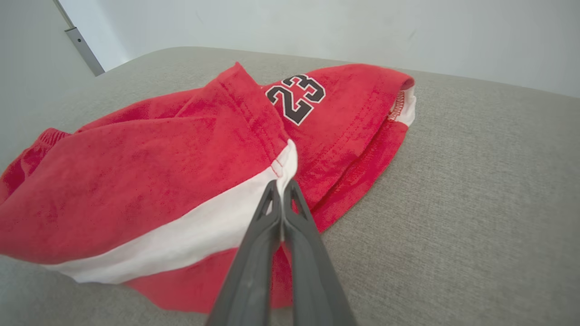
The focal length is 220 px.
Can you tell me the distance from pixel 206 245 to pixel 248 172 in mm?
50

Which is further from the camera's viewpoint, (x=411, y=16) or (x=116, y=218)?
(x=411, y=16)

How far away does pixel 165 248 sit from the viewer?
0.132 metres

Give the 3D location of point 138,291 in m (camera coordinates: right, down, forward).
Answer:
(-0.094, 0.071, 0.137)

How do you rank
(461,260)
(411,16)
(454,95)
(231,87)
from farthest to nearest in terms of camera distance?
(411,16)
(454,95)
(231,87)
(461,260)

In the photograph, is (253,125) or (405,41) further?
(405,41)

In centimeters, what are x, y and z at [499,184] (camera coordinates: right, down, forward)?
(14.5, 0.4, 14.6)

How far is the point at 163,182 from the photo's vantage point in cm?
13.9

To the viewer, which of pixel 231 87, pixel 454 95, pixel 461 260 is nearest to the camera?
pixel 461 260

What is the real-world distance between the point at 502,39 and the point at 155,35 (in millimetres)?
972

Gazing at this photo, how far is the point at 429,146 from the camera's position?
0.589 ft

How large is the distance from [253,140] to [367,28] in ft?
1.503

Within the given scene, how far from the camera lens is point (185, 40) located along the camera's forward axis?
2.327 feet

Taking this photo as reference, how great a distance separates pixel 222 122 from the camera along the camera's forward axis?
14.9 cm

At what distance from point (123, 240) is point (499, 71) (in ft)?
1.949

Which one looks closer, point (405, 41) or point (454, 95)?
point (454, 95)

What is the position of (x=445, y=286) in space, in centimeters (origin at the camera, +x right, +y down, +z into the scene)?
(8.2, 5.6, 11.3)

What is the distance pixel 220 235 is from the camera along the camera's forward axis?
0.429 ft

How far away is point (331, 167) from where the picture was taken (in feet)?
0.474

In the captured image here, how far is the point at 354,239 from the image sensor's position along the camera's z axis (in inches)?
5.36

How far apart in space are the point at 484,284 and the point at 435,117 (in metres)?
0.153

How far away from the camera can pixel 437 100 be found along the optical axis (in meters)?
0.230

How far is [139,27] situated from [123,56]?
0.242 m
